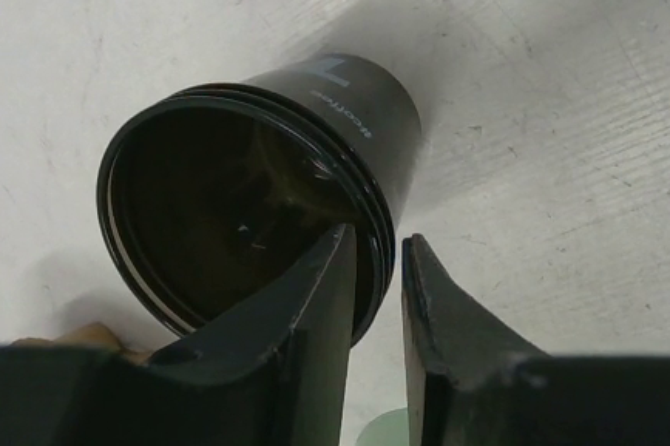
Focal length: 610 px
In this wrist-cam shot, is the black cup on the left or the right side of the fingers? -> left
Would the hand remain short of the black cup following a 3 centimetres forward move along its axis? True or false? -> true
